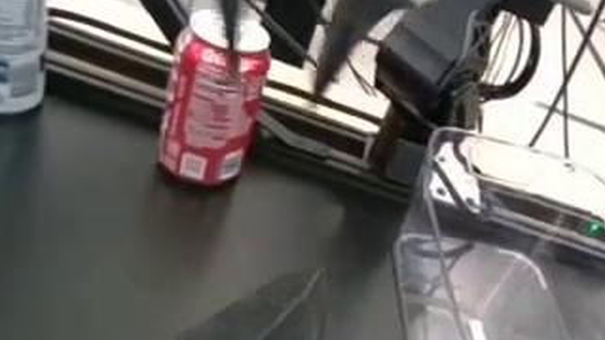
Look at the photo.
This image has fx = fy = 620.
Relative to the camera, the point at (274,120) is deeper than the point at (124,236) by 10.5 centimetres.
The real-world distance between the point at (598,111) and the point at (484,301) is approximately 295.2 centimetres.
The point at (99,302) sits 40.2 centimetres from the camera.
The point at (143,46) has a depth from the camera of 60.6 centimetres.
